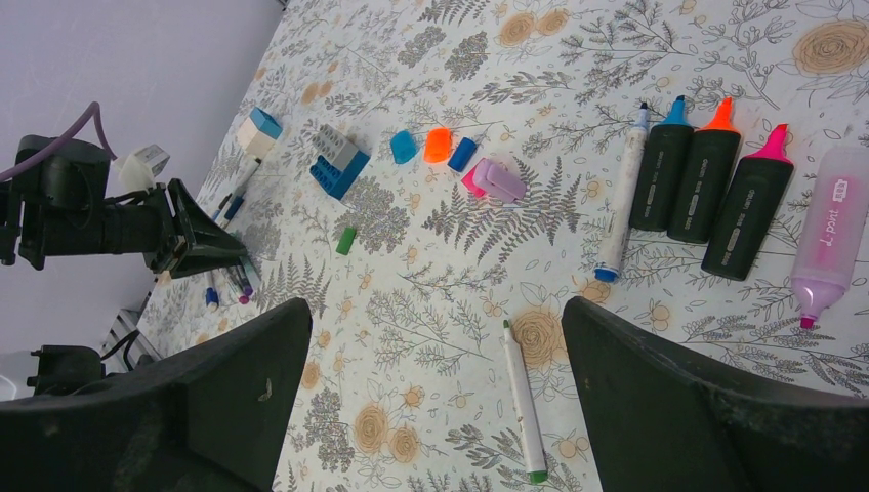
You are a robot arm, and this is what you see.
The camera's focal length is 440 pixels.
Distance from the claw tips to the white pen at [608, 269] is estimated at 18.6 centimeters.
